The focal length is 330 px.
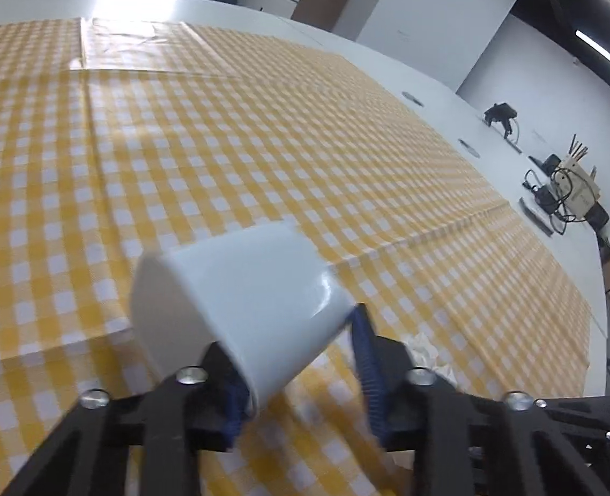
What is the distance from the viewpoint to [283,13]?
1.880 m

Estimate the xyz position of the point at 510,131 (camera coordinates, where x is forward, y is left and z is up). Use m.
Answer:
(1.223, -0.939, 0.523)

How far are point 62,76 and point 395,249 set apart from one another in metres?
0.337

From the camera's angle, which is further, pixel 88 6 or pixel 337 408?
pixel 88 6

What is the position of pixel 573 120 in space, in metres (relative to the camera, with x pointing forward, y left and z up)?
(3.233, -3.795, 1.761)

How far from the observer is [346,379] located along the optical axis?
150 millimetres

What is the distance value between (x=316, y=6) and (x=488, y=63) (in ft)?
11.605

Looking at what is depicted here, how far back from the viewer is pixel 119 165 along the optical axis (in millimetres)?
181

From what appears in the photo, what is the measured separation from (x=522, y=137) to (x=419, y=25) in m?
2.916

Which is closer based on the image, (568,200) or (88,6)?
(88,6)

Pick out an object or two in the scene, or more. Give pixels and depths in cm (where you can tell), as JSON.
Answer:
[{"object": "wooden holder", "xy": [568, 189], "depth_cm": 63.4}, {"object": "yellow checked tablecloth", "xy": [34, 182], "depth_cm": 14.1}, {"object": "white plastic bin", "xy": [243, 305], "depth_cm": 9.0}, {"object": "long white table", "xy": [391, 74]}]

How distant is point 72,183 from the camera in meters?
0.155

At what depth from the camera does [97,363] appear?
10.7 centimetres

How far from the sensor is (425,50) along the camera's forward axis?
2.307 m

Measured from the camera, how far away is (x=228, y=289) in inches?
3.58

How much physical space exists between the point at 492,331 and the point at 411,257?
9.5 cm

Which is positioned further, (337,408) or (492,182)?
(492,182)

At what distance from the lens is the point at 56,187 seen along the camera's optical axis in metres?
0.148
